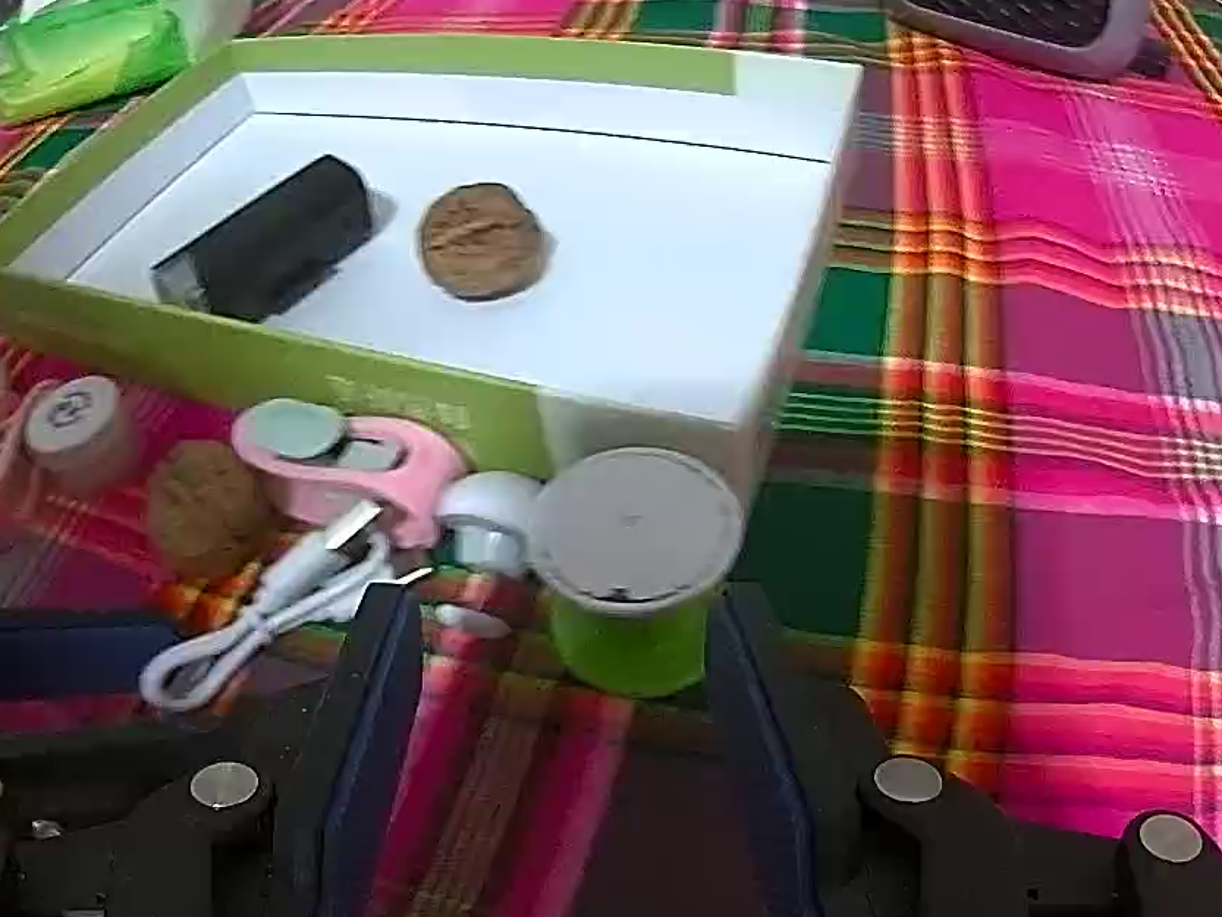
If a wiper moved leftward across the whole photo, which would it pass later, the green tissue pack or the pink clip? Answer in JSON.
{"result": "the green tissue pack"}

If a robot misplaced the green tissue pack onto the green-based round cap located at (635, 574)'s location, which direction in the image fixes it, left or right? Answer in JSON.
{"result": "left"}

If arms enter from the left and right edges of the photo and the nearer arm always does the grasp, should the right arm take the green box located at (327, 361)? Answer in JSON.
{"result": "no"}

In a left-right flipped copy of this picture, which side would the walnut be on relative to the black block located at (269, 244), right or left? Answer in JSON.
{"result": "left"}

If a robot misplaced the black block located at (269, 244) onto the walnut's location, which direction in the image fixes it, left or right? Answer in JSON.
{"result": "left"}

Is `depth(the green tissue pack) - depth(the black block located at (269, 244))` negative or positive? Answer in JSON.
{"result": "positive"}

